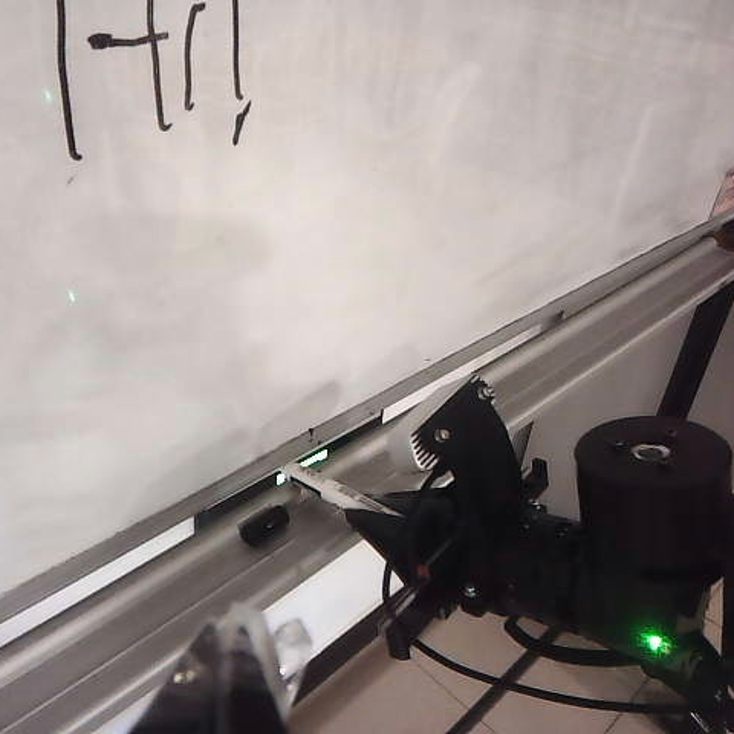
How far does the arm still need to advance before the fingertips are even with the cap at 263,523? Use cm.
29.4 cm along the approach axis.

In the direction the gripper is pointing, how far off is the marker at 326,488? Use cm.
About 31.1 cm along the axis.

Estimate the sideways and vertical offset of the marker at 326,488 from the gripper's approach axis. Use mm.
It's 33 mm to the right and 222 mm down in the gripper's frame.

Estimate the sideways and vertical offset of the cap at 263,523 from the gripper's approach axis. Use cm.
To line the gripper up with the cap at 263,523 in its own frame, it should move 0.9 cm to the left and 23.9 cm down.

